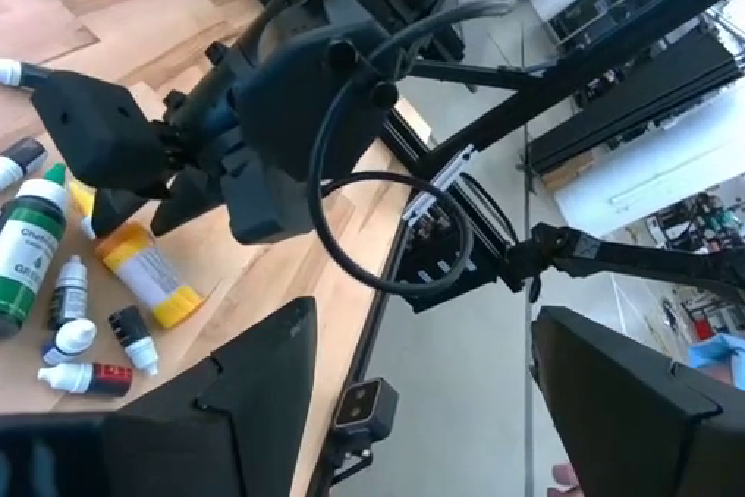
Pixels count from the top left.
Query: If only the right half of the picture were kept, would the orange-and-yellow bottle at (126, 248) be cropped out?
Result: yes
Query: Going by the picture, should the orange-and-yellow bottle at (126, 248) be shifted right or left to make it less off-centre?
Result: right
